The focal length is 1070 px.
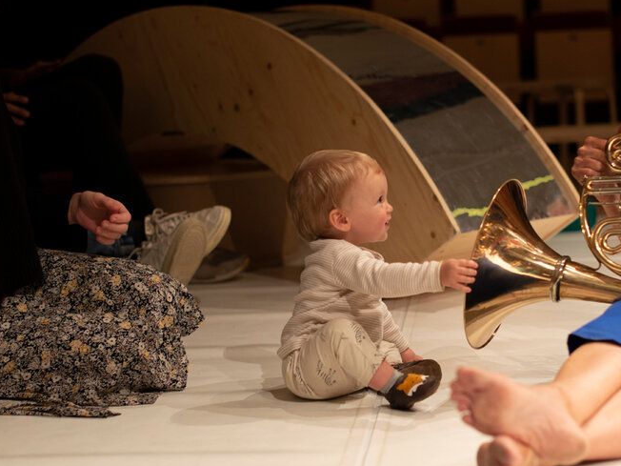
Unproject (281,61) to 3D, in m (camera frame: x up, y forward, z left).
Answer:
(0.53, 3.30, 0.09)

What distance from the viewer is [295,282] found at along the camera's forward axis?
11.7 feet

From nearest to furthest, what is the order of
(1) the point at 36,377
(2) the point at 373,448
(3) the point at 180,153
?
(2) the point at 373,448 → (1) the point at 36,377 → (3) the point at 180,153

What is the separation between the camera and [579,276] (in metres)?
1.96

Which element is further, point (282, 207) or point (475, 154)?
point (282, 207)

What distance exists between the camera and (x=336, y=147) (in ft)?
10.4

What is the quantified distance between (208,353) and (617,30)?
4.52 m

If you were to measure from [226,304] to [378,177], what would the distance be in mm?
1244

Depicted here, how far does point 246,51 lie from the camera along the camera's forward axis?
11.2ft

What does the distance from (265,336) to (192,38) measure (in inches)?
49.3

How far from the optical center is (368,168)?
2.09 meters

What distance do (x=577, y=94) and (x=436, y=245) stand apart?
9.95 ft

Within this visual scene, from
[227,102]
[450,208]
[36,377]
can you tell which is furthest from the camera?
[227,102]

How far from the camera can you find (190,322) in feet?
7.44

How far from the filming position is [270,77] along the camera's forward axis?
3344 millimetres

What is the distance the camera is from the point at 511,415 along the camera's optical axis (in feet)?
4.59

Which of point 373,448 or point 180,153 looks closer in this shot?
point 373,448

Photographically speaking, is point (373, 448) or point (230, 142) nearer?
point (373, 448)

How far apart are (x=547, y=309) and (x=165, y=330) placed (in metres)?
1.14

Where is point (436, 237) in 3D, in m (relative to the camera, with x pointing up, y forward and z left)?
(-0.01, 2.90, -0.34)

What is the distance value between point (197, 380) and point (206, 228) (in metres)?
0.74

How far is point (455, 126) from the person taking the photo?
322 cm

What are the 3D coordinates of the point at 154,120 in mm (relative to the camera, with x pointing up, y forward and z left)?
(393, 3783, 543)
